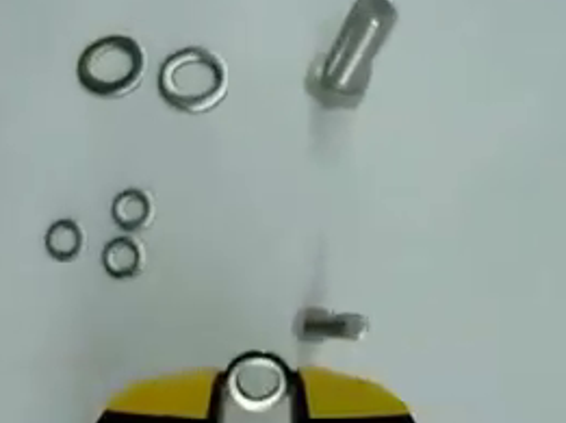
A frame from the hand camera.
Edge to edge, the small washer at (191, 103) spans 0.034 meters.
